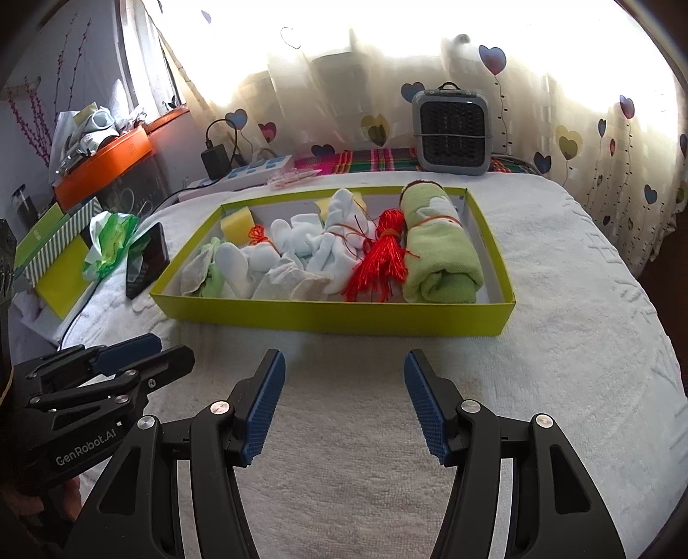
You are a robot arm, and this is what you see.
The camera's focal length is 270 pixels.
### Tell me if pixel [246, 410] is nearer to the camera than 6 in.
Yes.

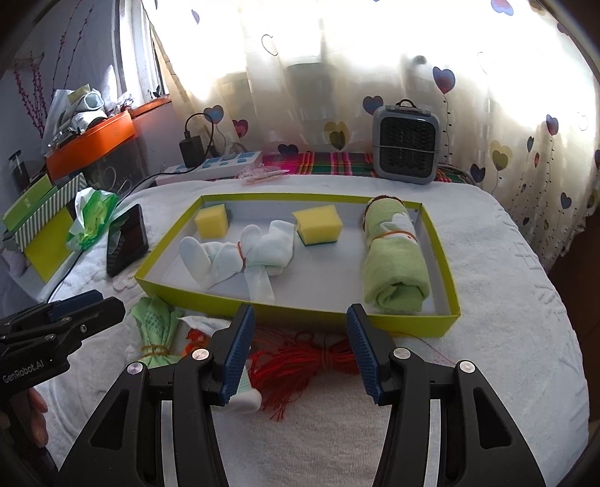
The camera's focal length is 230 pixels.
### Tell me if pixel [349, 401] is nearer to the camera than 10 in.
Yes.

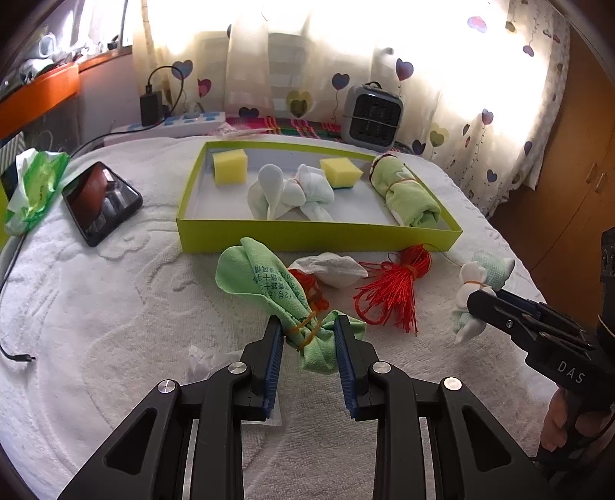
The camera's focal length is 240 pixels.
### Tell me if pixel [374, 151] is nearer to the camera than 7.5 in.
No.

